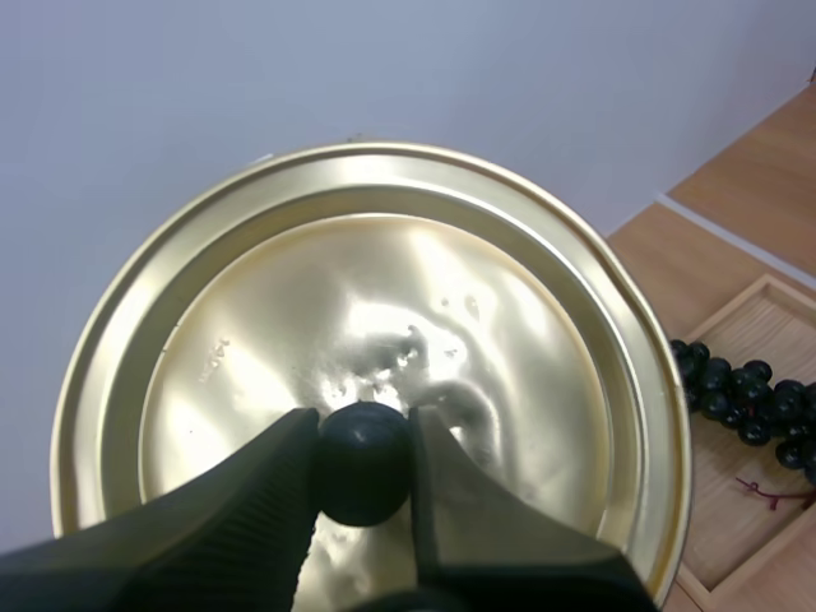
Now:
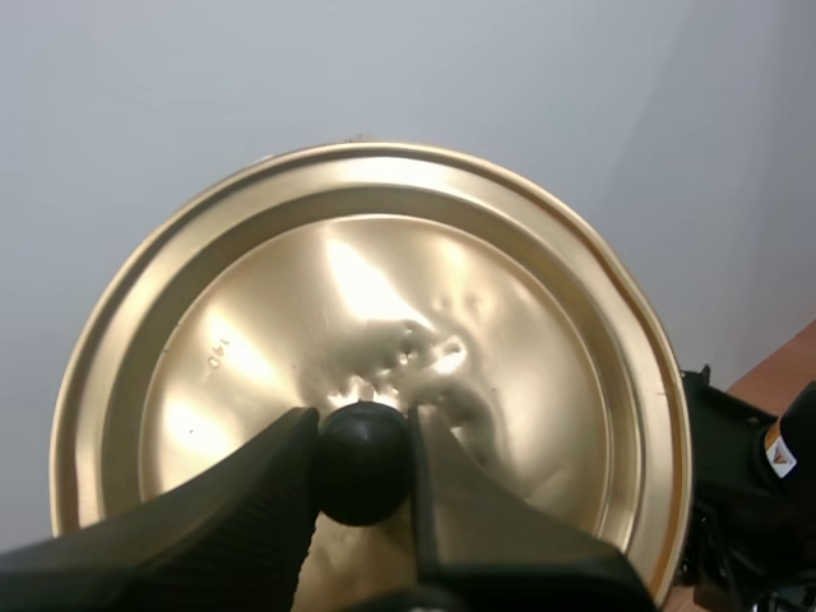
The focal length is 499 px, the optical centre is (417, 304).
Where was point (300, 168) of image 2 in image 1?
moved
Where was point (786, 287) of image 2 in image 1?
[776, 54]
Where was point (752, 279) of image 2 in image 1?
[749, 35]
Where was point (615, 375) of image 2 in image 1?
moved
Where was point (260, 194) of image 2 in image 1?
moved
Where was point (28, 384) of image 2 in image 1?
out of view
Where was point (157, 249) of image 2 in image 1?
moved
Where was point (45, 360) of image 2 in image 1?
out of view
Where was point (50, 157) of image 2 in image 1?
out of view
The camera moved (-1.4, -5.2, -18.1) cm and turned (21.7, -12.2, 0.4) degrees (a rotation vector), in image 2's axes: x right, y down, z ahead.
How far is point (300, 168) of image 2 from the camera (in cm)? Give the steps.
Match in image 1: it moved, so can't triangulate
Depth by eye ≈ 14.3 cm
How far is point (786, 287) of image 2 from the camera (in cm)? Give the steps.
Match in image 1: (776, 54)
Lens distortion: small
Corrected for the turn = (776, 54) rotated by (-21.7, 12.2, -0.4) degrees = (907, 234)
Disparity in x = 907 − 786 = 121 px
Pixels from centre = 907 − 417 = 490 px
Depth = (focal length × move right − pixels from centre × move ahead) / disparity = (499 × (-1.4) − 490 × (-18.1)) / 121 = (-698.6 − (-8869)) / 121 = 8170.4 / 121 = 67.5 cm
